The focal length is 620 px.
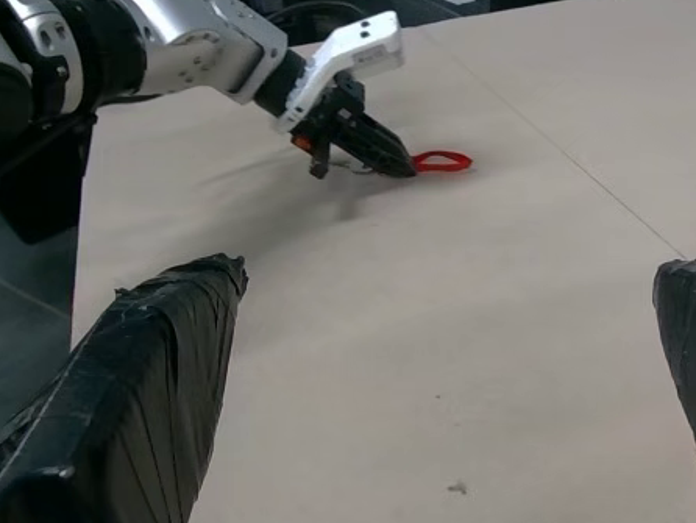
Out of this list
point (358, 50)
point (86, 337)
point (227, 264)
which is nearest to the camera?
point (86, 337)

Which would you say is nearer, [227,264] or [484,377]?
[227,264]

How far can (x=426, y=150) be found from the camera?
0.508m

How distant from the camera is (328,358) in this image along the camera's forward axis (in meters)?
0.355

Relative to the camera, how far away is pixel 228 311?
98mm

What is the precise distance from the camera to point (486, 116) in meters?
0.548

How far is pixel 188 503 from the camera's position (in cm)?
8.1

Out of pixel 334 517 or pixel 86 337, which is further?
pixel 334 517

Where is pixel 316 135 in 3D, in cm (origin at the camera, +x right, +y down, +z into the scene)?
(-2.3, -9.3, 44.7)

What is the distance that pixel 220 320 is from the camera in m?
0.094

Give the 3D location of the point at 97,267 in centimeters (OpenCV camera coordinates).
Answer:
(-16.9, 0.4, 42.3)

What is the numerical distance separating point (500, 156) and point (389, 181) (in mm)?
98

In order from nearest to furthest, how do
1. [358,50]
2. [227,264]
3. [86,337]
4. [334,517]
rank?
[86,337] → [227,264] → [334,517] → [358,50]

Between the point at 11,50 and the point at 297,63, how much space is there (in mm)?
198

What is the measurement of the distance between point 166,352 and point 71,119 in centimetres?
31.3

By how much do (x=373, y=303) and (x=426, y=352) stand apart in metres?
0.050

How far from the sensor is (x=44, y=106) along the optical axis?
0.316 m

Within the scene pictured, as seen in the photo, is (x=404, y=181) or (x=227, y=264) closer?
(x=227, y=264)

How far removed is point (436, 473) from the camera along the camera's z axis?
0.298 metres

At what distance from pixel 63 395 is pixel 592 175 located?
0.469m

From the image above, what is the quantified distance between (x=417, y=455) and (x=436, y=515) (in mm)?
31

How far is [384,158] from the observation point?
465 mm

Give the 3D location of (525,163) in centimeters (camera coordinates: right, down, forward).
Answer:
(14.3, -8.0, 48.6)
